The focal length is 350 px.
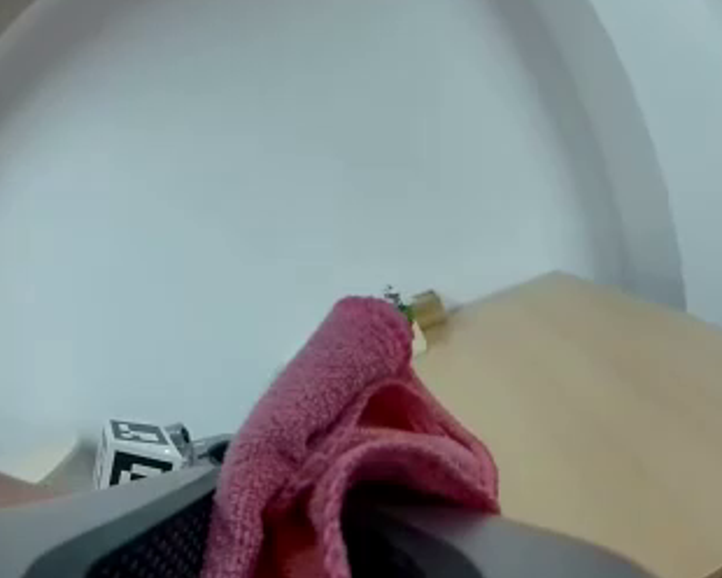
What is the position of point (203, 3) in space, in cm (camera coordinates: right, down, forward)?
(-50.3, -105.8, 98.9)

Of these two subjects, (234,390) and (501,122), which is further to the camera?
(234,390)

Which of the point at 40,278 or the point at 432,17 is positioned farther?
the point at 40,278

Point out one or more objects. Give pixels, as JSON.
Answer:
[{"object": "cloth", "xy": [317, 511]}]

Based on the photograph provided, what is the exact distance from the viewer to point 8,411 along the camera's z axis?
129.1cm

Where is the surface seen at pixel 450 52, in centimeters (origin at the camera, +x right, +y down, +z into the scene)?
(32.4, -75.6, 105.5)

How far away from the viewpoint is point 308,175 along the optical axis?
44.06 inches

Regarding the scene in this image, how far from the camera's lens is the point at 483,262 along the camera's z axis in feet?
3.85

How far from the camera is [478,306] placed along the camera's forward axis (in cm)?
111.5

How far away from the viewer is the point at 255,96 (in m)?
1.06

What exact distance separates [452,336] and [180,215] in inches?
38.71

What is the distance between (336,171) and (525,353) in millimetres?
761

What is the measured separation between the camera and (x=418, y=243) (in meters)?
1.16

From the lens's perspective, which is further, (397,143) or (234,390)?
(234,390)

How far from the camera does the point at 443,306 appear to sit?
1.20 metres

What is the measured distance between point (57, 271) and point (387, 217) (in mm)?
1398

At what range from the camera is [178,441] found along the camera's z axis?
11.49 inches

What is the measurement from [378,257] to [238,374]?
668 millimetres
